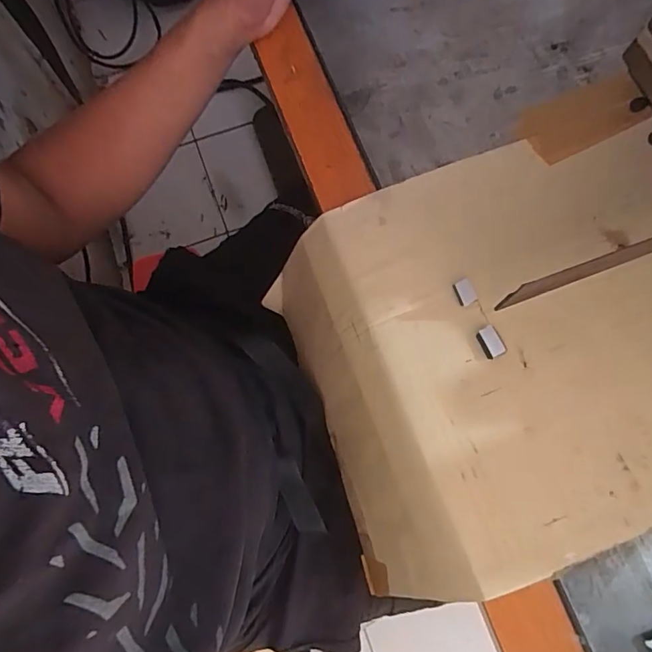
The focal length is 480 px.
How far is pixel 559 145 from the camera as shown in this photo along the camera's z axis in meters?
0.409

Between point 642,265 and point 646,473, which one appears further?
point 642,265

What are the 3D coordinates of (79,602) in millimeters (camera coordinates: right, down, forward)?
(-115, 129, 225)

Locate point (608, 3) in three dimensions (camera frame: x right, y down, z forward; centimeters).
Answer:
(26.6, -30.4, 45.2)

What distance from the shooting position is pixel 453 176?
1.316 ft

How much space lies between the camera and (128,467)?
282mm

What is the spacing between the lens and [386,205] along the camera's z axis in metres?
0.396

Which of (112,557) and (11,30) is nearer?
(112,557)

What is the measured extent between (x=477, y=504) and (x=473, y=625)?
864 mm

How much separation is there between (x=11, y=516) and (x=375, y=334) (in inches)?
9.89

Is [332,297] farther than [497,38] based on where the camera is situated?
No

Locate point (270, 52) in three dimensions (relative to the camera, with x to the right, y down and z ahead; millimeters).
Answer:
(-52, -257, 452)

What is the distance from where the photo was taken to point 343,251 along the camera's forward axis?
39.3 cm

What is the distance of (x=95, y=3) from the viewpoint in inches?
58.82

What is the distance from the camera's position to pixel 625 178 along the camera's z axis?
1.305 ft

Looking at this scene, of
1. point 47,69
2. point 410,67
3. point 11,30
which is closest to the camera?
point 410,67

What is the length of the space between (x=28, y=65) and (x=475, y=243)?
1.216m

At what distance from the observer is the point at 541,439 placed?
13.59 inches

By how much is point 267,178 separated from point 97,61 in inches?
25.21

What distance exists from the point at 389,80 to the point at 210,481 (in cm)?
36.6

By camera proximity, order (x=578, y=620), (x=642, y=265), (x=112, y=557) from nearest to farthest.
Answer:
(x=112, y=557)
(x=578, y=620)
(x=642, y=265)

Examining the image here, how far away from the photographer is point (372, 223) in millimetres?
394

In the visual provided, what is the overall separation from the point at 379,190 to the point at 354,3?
19.8 cm
